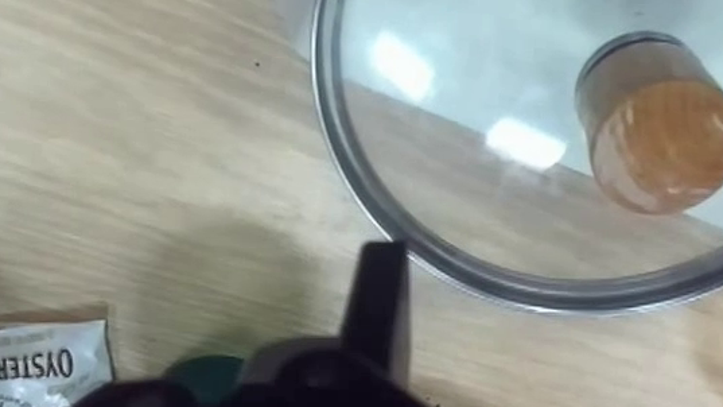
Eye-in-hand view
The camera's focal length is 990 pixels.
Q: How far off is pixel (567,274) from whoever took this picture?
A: around 395 millimetres
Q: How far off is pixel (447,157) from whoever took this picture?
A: around 367 millimetres
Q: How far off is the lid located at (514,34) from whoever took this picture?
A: around 277 millimetres
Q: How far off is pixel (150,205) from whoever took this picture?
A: around 379 millimetres
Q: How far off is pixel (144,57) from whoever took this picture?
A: around 348 millimetres
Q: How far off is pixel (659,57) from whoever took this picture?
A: around 234 millimetres
